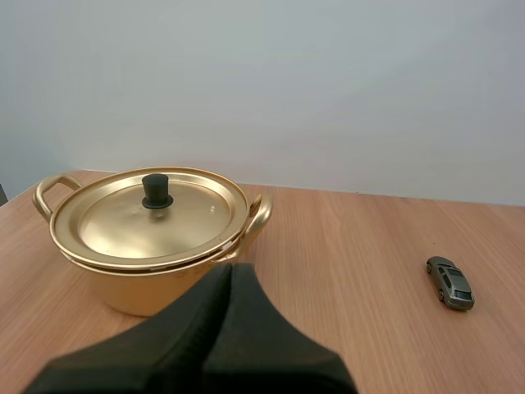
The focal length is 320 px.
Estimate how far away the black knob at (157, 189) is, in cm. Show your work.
Physical size ~ 3.1 cm
Edges: (157, 173), (157, 208)
Size in pixels = 208 - 173 = 35 px
Depth = focal length * physical size / size in pixels = 320 * 3.1 / 35 = 28.3 cm
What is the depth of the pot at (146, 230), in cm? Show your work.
Physical size ~ 14.6 cm
Edges: (59, 248), (257, 234)
Size in pixels = sqrt((257 - 59)**2 + (248 - 234)**2) = 198 px
Depth = focal length * physical size / size in pixels = 320 * 14.6 / 198 = 23.6 cm
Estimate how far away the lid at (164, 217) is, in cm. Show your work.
Physical size ~ 15.8 cm
Edges: (50, 222), (247, 214)
Size in pixels = sqrt((247 - 50)**2 + (222 - 214)**2) = 197 px
Depth = focal length * physical size / size in pixels = 320 * 15.8 / 197 = 25.7 cm
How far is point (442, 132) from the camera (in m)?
0.447
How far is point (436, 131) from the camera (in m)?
0.447
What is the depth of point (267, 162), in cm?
48.6
